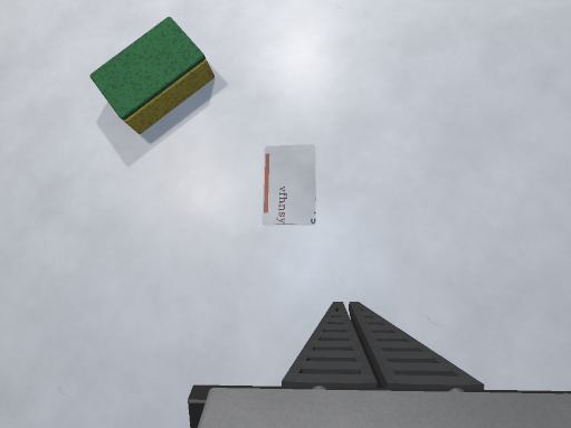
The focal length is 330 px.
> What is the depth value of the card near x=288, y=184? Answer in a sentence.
The card near x=288, y=184 is at a depth of 34.6cm.
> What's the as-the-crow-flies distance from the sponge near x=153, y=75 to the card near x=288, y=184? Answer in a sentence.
The straight-line distance between the sponge near x=153, y=75 and the card near x=288, y=184 is 18.4cm.
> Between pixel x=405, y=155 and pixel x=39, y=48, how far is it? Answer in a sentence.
From pixel x=39, y=48 to pixel x=405, y=155 it is 47.3cm.
